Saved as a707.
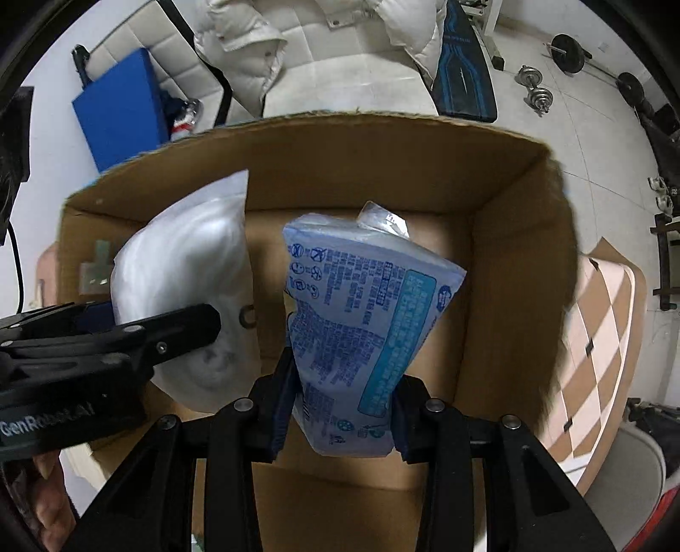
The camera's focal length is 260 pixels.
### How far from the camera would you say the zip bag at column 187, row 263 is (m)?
0.098

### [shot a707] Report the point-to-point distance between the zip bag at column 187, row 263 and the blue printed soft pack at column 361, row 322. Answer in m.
0.077

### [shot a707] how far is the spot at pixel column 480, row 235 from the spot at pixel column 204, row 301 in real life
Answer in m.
0.165

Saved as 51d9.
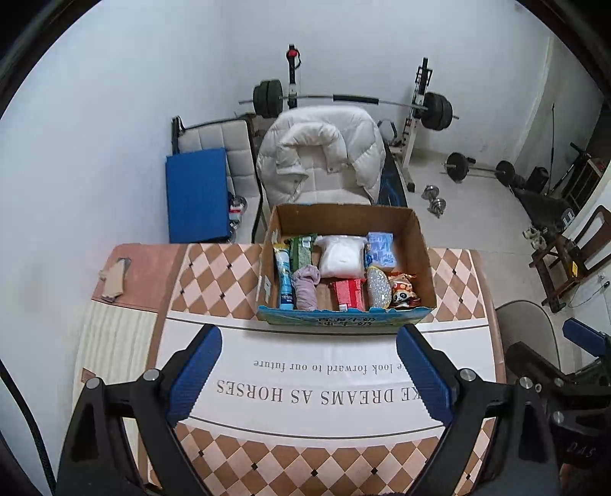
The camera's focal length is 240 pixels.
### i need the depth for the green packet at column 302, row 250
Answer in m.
0.532

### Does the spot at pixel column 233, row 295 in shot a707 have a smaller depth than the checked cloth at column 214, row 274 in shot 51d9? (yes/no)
Yes

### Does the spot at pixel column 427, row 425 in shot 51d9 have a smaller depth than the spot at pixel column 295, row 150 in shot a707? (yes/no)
No

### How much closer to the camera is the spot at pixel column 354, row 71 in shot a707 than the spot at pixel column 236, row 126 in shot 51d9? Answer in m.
0.405

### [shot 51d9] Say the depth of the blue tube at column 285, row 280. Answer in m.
0.499

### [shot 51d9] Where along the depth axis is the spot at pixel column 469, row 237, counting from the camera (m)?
1.501

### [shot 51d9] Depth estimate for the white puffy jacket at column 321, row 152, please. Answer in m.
0.994

